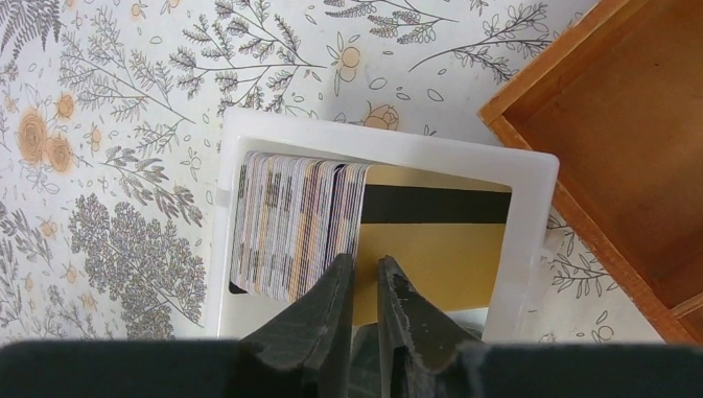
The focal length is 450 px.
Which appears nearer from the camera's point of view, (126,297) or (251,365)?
(251,365)

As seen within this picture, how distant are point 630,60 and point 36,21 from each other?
0.419 metres

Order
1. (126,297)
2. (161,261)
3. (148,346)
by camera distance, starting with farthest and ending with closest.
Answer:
1. (126,297)
2. (161,261)
3. (148,346)

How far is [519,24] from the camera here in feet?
0.628

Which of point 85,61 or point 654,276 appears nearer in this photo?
point 654,276

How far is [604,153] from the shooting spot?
17.7 cm

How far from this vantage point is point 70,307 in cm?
37.6

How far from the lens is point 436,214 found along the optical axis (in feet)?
0.514

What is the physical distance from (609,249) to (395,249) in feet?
0.224

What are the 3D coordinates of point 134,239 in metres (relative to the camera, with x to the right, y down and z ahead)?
(-0.156, 0.029, 0.328)

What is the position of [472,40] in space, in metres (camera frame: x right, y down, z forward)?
(0.054, -0.071, 0.202)

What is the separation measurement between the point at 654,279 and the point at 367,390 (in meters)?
0.145

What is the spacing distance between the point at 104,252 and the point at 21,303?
14.1 cm

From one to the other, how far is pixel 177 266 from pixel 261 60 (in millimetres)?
149

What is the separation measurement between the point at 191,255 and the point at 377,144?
200 millimetres

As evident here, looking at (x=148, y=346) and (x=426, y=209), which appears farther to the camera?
(x=426, y=209)

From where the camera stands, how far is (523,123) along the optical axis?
0.184m

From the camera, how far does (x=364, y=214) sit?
148 millimetres

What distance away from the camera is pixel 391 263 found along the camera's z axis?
0.130 m

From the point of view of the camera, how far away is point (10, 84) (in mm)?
395

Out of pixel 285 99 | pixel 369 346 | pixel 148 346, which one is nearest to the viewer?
pixel 148 346

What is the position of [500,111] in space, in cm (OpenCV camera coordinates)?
(5.1, -3.0, 15.2)

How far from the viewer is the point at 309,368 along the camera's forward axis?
5.4 cm
